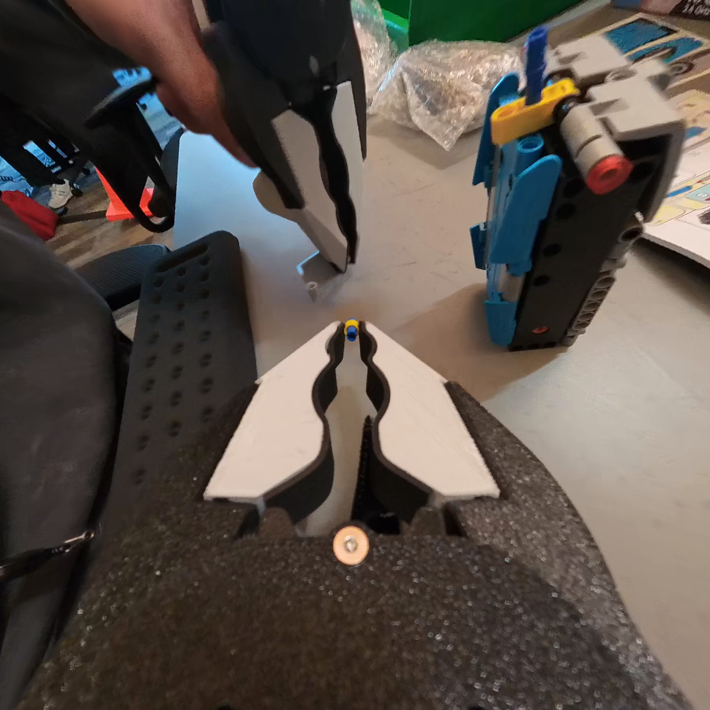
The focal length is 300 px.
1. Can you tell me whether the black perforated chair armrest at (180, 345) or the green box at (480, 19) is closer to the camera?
The black perforated chair armrest
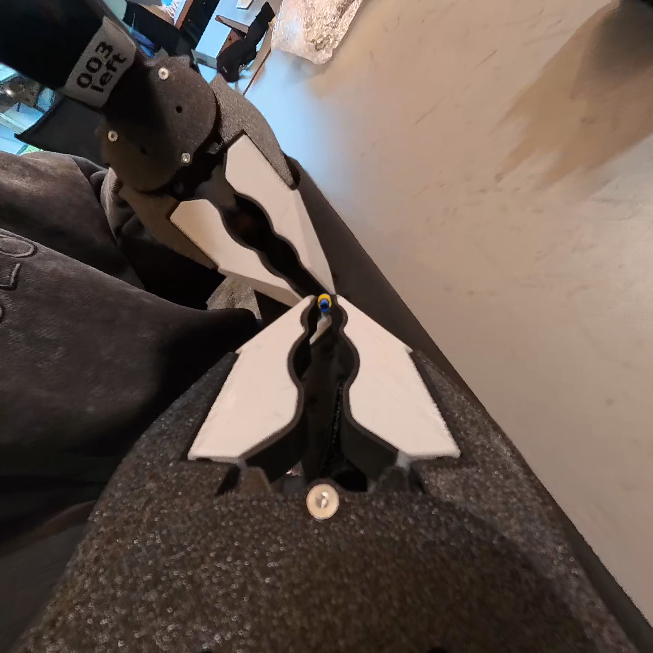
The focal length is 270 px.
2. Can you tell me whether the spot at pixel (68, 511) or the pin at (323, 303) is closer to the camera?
The pin at (323, 303)
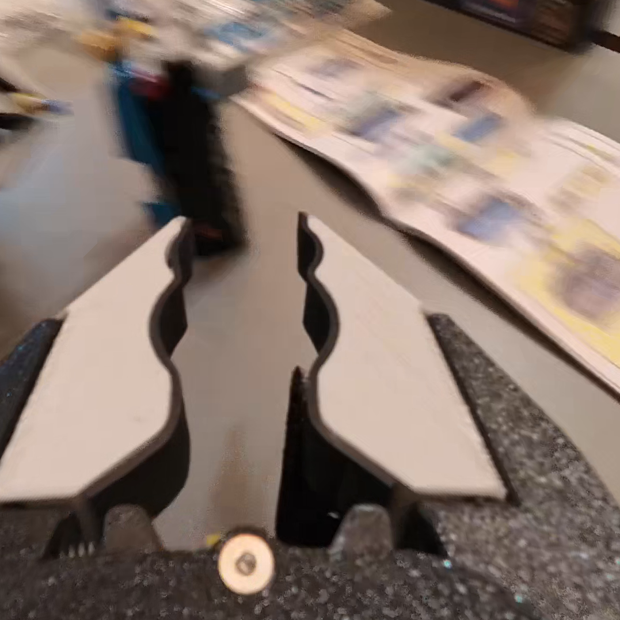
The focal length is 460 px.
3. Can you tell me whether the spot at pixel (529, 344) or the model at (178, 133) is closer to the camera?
The model at (178, 133)
